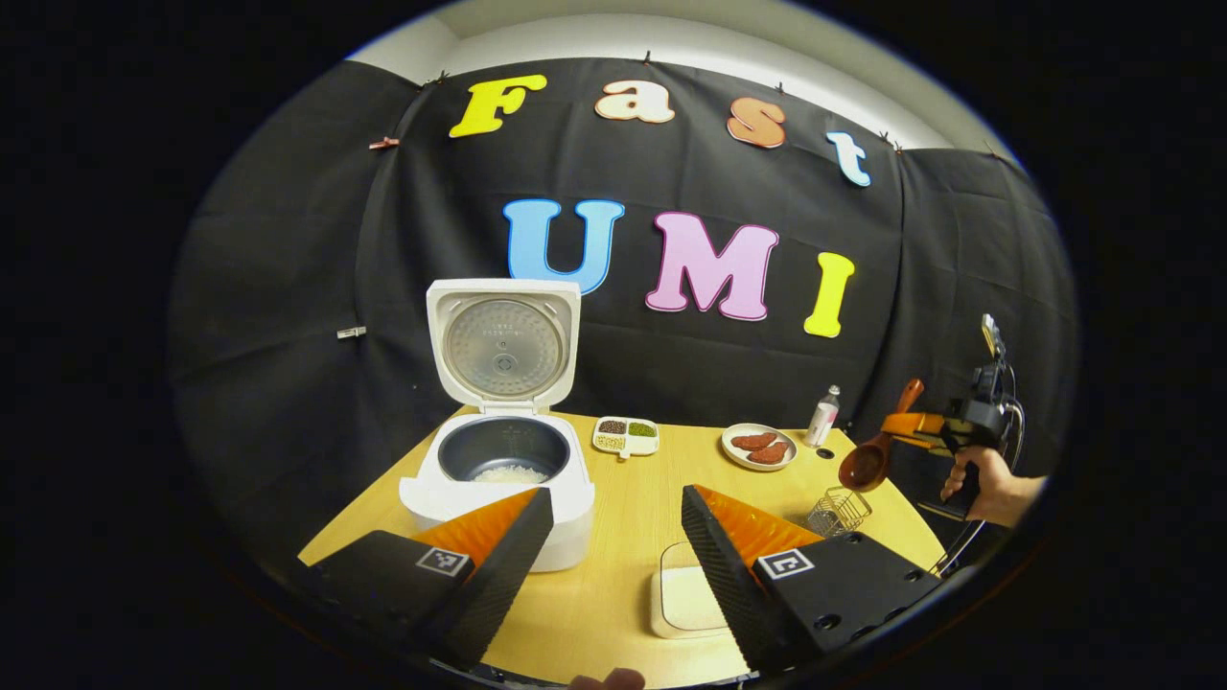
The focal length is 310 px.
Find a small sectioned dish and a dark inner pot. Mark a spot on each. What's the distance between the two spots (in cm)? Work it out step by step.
Small sectioned dish: pixel (624, 434), depth ~ 72.0 cm
Dark inner pot: pixel (500, 442), depth ~ 50.1 cm
Gap across the image ~ 23.3 cm
Depth gap = 72.0 - 50.1 = 21.9 cm
Total distance = sqrt(gap across the image**2 + depth gap**2) = sqrt(23.3**2 + 21.9**2) = 32.0 cm
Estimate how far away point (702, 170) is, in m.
0.68
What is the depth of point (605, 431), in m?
0.73
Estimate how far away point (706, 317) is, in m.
0.80
